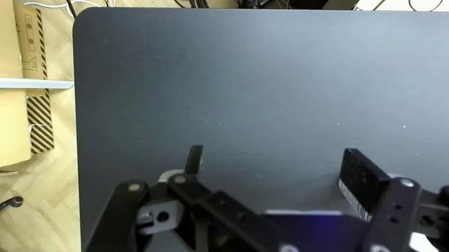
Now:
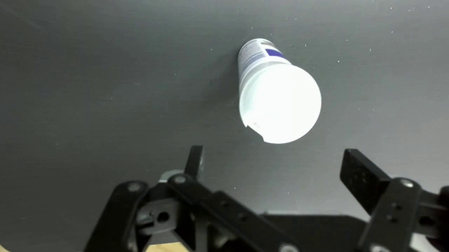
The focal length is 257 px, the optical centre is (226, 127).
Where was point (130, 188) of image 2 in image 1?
on the gripper
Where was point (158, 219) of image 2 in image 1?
on the gripper
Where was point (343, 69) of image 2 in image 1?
hidden
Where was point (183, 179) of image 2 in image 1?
on the gripper
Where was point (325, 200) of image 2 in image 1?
out of view
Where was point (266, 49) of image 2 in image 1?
hidden
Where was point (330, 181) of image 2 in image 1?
out of view
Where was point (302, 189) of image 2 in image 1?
out of view
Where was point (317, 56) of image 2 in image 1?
hidden
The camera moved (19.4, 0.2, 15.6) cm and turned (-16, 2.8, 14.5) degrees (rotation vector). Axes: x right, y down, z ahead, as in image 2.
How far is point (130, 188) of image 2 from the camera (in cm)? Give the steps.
Same point in image 1: it moves with the camera, so can't triangulate
Estimated depth: about 10.5 cm
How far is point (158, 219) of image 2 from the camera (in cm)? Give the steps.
Same point in image 1: it moves with the camera, so can't triangulate
Estimated depth: about 11.4 cm
